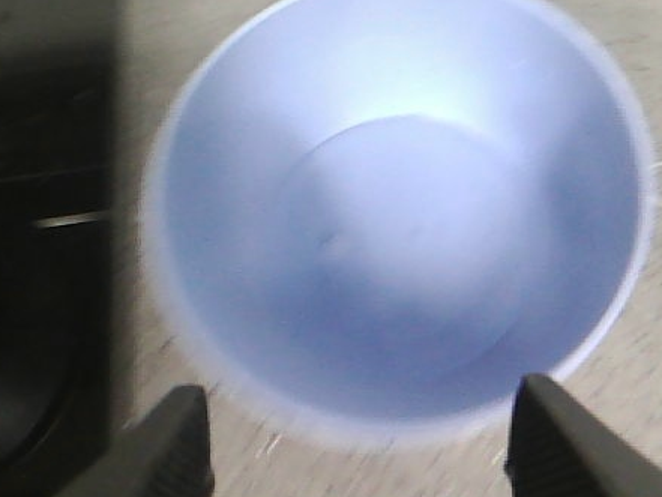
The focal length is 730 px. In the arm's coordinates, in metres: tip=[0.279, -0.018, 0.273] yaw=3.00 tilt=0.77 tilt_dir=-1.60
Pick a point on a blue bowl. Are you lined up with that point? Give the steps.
Blue bowl: pixel (397, 212)
Going straight down, the gripper lands at: (421, 495)
Error right in the image ≈ -0.003 m
Error up in the image ≈ 0.104 m
Image right, in the arm's axes = (cos(yaw), sin(yaw)) = (cos(3.00), sin(3.00)) = (-0.990, 0.141)
Image up, in the arm's axes = (-sin(yaw), cos(yaw)) = (-0.141, -0.990)
Move = error right * image right + error up * image up = -0.003 * (-0.990, 0.141) + 0.104 * (-0.141, -0.990) = (-0.012, -0.103) m
New position = tip + move = (0.279, -0.018) + (-0.012, -0.103) = (0.267, -0.121) m
Distance to move = sqrt((-0.012)^2 + (-0.103)^2) = 0.104 m
Lined up (within 0.02 m)? 0.104 >= 0.02, so no
